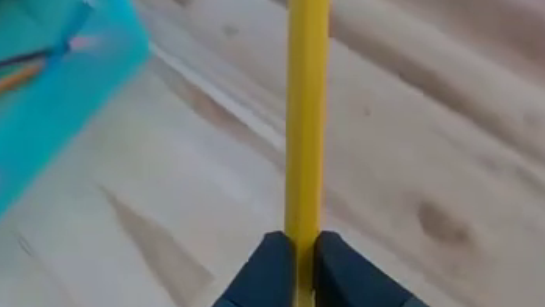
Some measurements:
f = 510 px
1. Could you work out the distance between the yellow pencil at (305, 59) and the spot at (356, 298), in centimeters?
4.5 cm
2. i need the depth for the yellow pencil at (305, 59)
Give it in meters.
0.096 m
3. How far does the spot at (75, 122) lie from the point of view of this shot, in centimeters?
39.7 cm
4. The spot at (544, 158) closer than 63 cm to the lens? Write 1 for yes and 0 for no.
1
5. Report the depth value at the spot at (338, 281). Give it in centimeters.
8.2 cm
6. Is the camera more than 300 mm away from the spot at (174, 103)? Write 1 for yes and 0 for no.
1
